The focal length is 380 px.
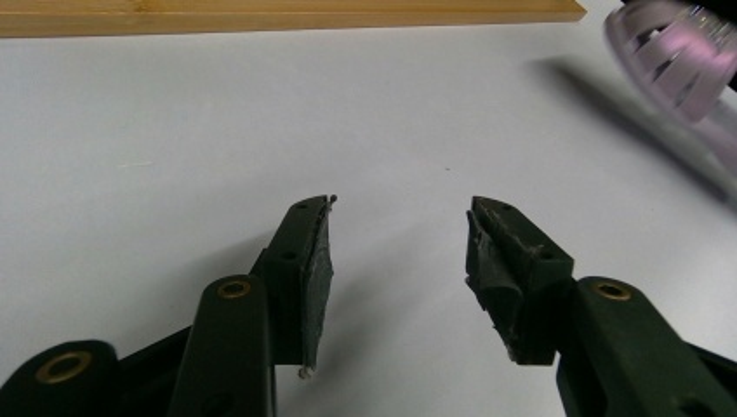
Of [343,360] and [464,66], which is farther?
[464,66]

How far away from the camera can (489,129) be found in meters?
0.21

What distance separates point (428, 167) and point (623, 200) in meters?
0.13

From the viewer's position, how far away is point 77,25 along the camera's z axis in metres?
0.14

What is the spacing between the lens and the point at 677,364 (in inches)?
2.05

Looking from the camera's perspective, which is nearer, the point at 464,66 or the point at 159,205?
the point at 159,205

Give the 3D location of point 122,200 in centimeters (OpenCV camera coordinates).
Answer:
(-7.8, -0.3, 11.9)

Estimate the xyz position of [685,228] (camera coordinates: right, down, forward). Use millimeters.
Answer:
(197, 12, 233)

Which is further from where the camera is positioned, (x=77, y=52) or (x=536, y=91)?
(x=536, y=91)

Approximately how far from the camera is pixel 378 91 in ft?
0.64

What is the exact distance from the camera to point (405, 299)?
137 millimetres

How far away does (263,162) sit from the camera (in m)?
0.15

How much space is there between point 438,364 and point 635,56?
223 millimetres

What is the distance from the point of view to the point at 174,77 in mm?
152

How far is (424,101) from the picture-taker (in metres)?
0.20

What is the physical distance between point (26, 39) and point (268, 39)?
0.09 meters

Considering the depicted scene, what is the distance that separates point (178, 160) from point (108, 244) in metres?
0.04

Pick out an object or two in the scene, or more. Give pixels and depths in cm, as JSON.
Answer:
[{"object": "pink sandal", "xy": [687, 59], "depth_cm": 21.6}]
